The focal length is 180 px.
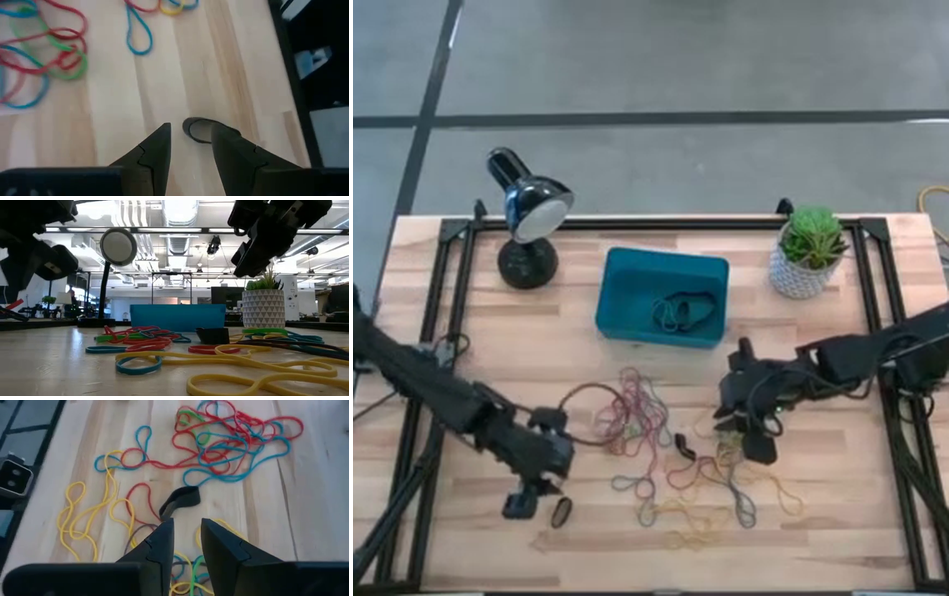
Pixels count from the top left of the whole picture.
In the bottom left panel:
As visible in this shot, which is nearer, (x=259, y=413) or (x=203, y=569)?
(x=203, y=569)

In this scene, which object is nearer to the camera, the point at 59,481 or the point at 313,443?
the point at 313,443

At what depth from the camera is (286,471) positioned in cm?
21.2

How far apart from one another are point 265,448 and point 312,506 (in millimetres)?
89

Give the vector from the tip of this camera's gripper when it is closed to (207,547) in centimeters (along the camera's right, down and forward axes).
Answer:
(0.7, 0.9, -1.4)

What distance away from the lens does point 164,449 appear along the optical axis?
0.852 ft

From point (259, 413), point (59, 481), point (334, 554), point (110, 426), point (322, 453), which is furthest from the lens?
point (110, 426)

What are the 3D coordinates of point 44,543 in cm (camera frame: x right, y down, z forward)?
(-17.6, 6.3, 24.0)

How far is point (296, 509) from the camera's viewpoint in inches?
7.64

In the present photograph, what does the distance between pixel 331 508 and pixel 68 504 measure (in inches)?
12.94

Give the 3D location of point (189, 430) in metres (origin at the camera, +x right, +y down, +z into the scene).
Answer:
(0.023, -0.099, 0.263)

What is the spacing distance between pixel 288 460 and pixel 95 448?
28.0 cm

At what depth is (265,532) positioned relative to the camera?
0.192 meters

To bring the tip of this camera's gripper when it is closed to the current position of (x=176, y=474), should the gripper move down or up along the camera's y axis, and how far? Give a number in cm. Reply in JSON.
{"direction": "up", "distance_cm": 4.9}

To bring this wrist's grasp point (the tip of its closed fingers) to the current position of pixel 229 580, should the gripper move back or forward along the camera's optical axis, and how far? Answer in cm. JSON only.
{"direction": "back", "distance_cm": 4.1}

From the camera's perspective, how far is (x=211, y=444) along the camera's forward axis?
24.1 centimetres

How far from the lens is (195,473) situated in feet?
0.769

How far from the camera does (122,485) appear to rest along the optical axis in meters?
0.251

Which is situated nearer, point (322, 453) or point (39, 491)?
point (322, 453)

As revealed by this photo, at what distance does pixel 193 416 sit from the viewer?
271mm

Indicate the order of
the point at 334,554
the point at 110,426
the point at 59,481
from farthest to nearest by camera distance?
the point at 110,426
the point at 59,481
the point at 334,554

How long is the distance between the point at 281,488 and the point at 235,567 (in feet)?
0.590

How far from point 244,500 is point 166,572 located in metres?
0.166

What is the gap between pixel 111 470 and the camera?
26.4cm

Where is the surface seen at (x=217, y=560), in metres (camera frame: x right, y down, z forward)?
(0.019, 0.028, 0.079)

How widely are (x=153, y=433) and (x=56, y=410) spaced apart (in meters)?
0.225

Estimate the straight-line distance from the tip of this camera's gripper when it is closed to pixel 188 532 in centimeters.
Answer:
10.2
